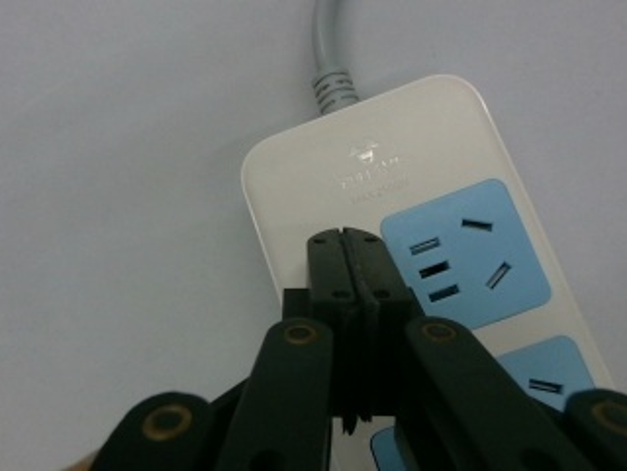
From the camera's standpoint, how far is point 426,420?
0.066 m

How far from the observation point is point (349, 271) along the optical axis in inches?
3.34

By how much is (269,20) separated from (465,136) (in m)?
0.089

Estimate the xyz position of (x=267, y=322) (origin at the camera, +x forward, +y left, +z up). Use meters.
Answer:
(0.142, 0.015, -0.029)

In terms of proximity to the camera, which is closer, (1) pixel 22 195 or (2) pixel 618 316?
(2) pixel 618 316

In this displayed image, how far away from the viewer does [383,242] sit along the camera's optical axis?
4.38 inches

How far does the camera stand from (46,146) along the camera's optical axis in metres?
0.159

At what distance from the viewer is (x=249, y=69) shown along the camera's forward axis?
6.09 inches

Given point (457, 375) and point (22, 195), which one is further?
point (22, 195)

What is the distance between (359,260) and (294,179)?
0.040 m

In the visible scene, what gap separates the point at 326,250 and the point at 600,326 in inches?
3.90

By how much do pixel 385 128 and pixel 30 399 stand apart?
0.150 meters

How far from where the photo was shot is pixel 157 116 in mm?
156

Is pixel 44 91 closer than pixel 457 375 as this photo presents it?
No

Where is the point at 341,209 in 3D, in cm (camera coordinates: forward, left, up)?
(11.5, -0.8, 0.7)

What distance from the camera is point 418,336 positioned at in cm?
7.0

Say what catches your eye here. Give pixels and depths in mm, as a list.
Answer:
- power strip [383, 167]: 115 mm

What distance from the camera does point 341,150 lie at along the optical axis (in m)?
0.117
